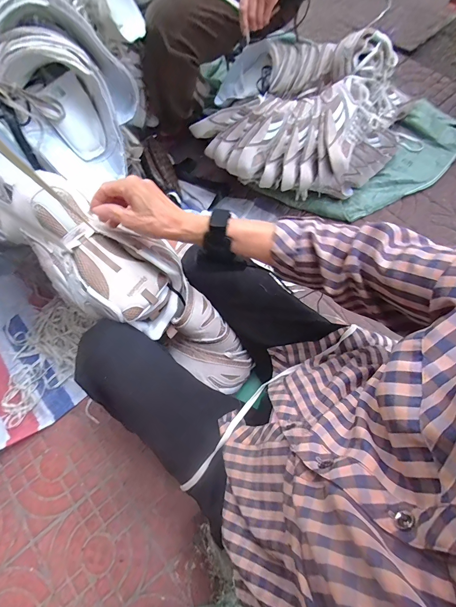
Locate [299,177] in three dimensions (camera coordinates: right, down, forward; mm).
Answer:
(199, -352, 859)

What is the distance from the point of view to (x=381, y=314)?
32.4 cm

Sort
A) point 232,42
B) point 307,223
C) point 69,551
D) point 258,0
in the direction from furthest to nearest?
point 232,42 > point 69,551 > point 258,0 > point 307,223

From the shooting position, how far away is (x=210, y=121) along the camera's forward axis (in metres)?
0.848

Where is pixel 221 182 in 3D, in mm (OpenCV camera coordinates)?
(-24, -458, 1168)

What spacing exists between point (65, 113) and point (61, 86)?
4.3cm

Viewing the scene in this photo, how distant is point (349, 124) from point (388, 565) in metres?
0.877

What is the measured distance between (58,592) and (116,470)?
0.277 metres

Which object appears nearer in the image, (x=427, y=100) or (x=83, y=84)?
(x=83, y=84)

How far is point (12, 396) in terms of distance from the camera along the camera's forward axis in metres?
0.886

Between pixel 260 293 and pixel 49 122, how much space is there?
1.637 ft

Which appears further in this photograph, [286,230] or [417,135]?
[417,135]

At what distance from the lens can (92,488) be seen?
0.795 m

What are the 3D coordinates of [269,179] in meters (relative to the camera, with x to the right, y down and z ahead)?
(0.117, -0.355, 0.881)

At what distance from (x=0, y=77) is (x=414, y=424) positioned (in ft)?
2.390

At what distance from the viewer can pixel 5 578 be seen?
741mm

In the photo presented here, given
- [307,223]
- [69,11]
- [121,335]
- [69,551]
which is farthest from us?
[69,551]

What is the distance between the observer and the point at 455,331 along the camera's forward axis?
200 millimetres

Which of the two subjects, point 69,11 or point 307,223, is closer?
point 307,223

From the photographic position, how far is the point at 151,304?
1.421 ft

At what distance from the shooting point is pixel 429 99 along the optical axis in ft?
3.592

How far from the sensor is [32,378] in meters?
0.901

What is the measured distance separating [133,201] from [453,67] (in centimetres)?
141.3
